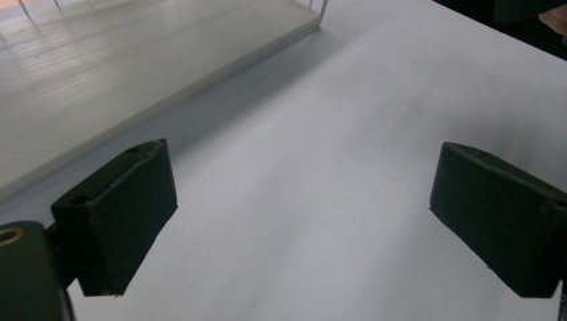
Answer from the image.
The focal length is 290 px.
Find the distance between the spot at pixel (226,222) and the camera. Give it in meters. approximately 0.185 meters
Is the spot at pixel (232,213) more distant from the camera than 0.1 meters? yep
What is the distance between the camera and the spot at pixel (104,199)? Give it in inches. approximately 2.5 inches
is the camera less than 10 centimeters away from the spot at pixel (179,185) nope
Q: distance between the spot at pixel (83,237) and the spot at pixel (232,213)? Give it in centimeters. approximately 13.1 centimeters
